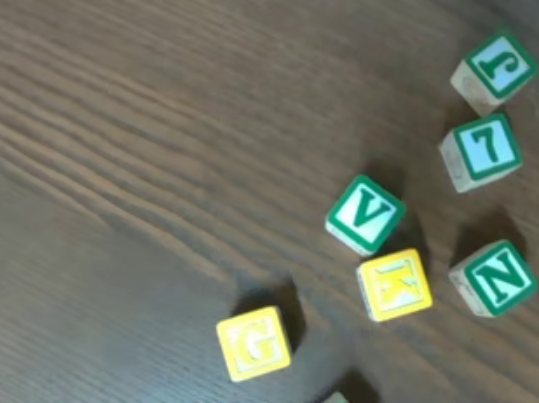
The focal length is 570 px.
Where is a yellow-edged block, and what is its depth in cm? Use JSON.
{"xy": [252, 334], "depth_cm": 27.7}
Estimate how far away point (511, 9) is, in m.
0.334
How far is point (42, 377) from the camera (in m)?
0.300
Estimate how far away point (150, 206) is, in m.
0.313
